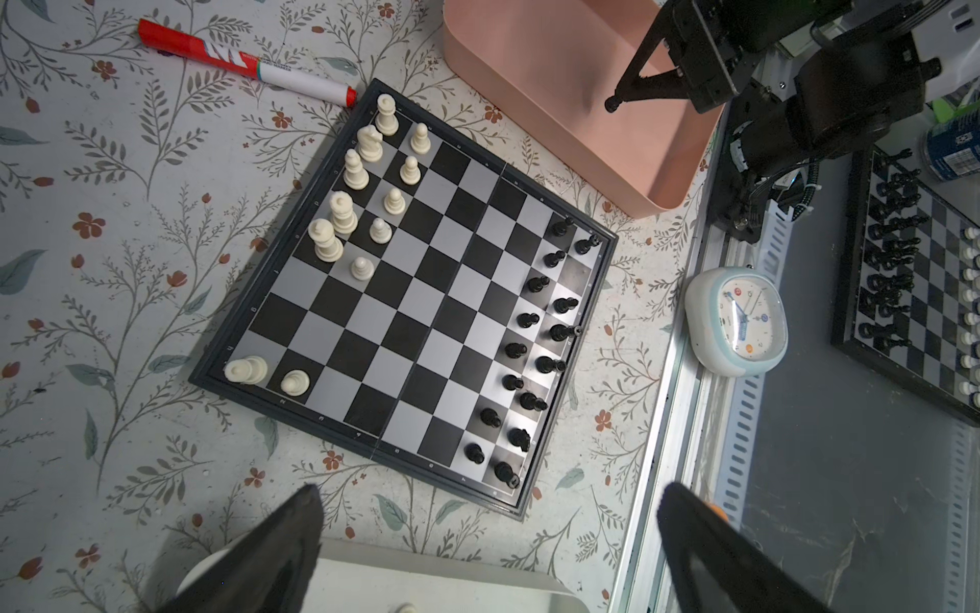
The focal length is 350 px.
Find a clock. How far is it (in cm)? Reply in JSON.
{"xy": [733, 303], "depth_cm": 34.6}
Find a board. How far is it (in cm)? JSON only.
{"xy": [396, 341], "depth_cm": 25.8}
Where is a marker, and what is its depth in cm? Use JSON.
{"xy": [158, 37], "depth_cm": 24.6}
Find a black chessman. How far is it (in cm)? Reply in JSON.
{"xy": [515, 350], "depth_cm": 27.5}
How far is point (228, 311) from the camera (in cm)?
24.9
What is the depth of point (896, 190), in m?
0.47
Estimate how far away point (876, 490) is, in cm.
41.0
